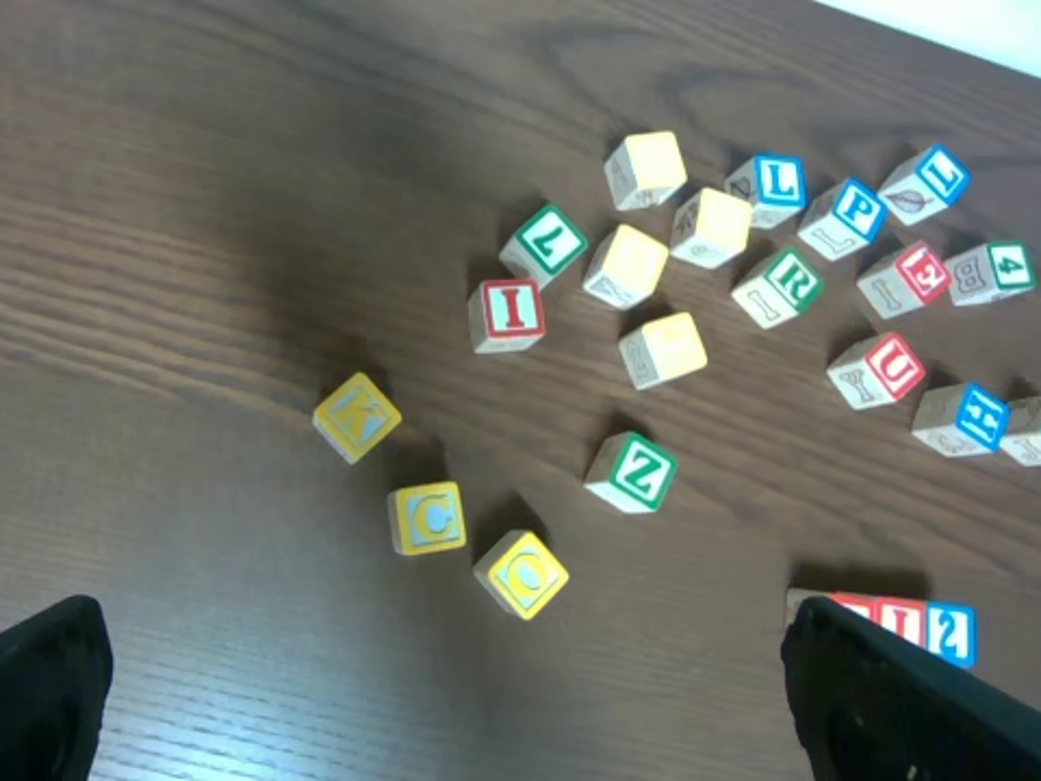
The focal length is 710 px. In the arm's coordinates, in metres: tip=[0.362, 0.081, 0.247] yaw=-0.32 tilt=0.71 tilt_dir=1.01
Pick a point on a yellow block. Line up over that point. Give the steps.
Yellow block: pixel (423, 508)
Spot straight below the gripper: (329, 575)
Error right in the picture ≈ 0.040 m
Error up in the picture ≈ 0.031 m
Picture right, in the arm's axes = (cos(yaw), sin(yaw)) = (cos(-0.32), sin(-0.32)) = (0.949, -0.315)
Picture up, in the arm's axes = (-sin(yaw), cos(yaw)) = (0.315, 0.949)
Move = error right · picture right + error up · picture up = 0.040 · (0.949, -0.315) + 0.031 · (0.315, 0.949) = (0.048, 0.017) m
Goal = tip + move = (0.362, 0.081) + (0.048, 0.017) = (0.410, 0.098) m
Length of the move = √(0.048² + 0.017²) = 0.051 m
Lined up to begin with (within 0.02 m)? 0.051 ≥ 0.02, so no
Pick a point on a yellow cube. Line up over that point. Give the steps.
Yellow cube: pixel (356, 419)
Spot straight below the gripper: (329, 575)
Error right in the picture ≈ 0.008 m
Error up in the picture ≈ 0.071 m
Picture right, in the arm's axes = (cos(yaw), sin(yaw)) = (cos(-0.32), sin(-0.32)) = (0.949, -0.315)
Picture up, in the arm's axes = (-sin(yaw), cos(yaw)) = (0.315, 0.949)
Move = error right · picture right + error up · picture up = 0.008 · (0.949, -0.315) + 0.071 · (0.315, 0.949) = (0.030, 0.065) m
Goal = tip + move = (0.362, 0.081) + (0.030, 0.065) = (0.392, 0.146) m
Length of the move = √(0.030² + 0.065²) = 0.072 m
Lined up to begin with (within 0.02 m)? 0.072 ≥ 0.02, so no
